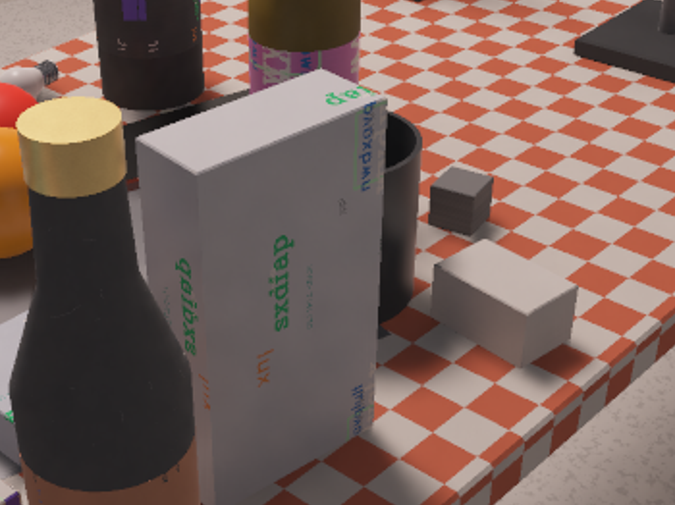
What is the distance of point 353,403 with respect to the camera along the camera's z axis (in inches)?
22.57

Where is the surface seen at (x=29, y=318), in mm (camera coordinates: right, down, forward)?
(-95, 20, 376)

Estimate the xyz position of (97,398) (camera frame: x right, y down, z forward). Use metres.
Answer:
(-0.073, 0.044, 0.370)

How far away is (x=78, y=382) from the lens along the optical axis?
1.210 feet

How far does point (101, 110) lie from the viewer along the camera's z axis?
353 mm

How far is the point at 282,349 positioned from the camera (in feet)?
1.71

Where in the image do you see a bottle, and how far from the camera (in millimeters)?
(105,430), 373 millimeters

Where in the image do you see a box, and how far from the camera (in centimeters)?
(504, 301), 62.4 centimeters

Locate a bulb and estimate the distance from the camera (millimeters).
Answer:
(31,78), 875 millimeters

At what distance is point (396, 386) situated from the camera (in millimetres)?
619

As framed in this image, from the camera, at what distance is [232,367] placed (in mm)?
504

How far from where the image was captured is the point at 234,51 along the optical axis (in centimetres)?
97.5

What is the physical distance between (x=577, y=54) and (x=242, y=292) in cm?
54.2

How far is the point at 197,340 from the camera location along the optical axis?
49.2 cm
